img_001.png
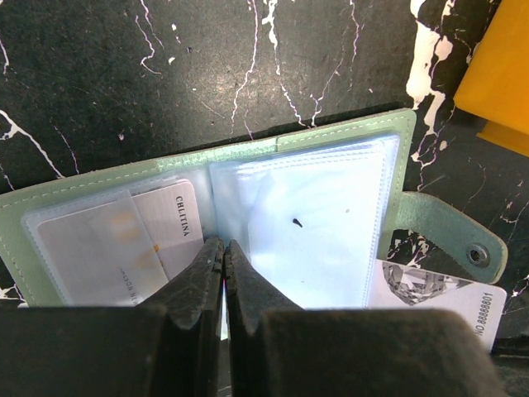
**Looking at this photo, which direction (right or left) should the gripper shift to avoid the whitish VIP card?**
left

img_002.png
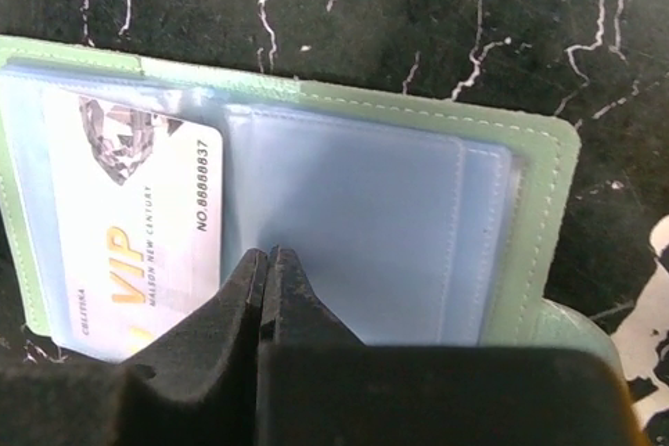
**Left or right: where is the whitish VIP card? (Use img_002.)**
left

